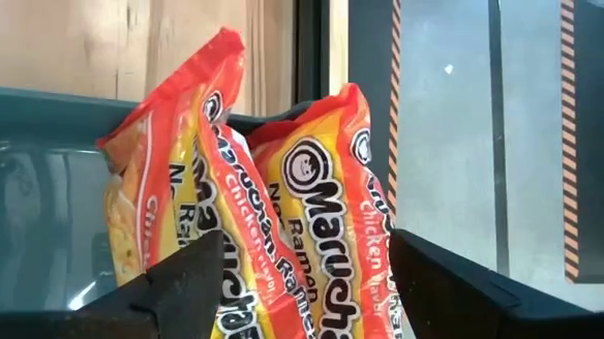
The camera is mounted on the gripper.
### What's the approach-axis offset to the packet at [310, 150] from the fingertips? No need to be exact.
Approx. 0.03 meters.

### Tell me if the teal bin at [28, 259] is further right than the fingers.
No.

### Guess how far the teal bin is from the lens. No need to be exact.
Approx. 0.18 meters.

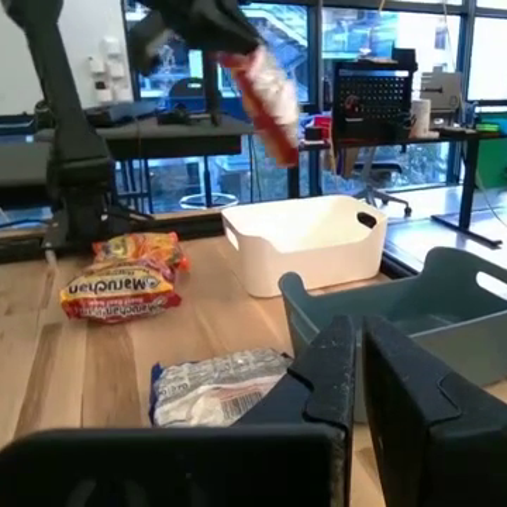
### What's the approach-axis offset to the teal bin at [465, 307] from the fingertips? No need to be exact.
Approx. 0.32 meters.

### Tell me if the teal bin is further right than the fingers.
Yes.

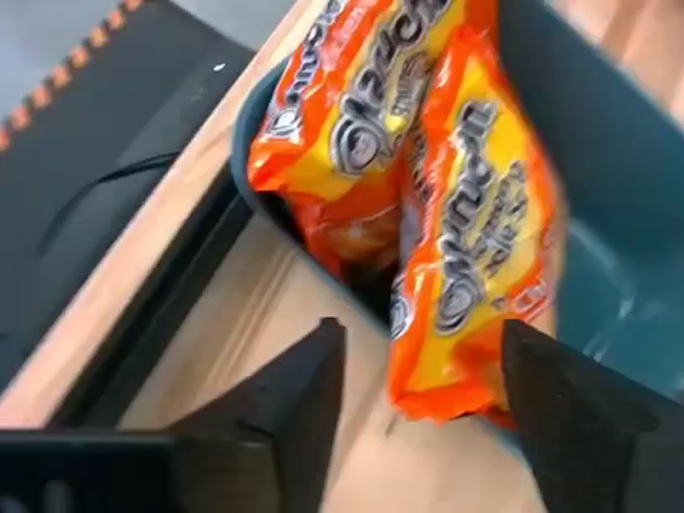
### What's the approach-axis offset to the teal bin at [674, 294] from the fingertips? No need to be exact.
Approx. 0.11 meters.

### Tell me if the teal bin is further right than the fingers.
Yes.

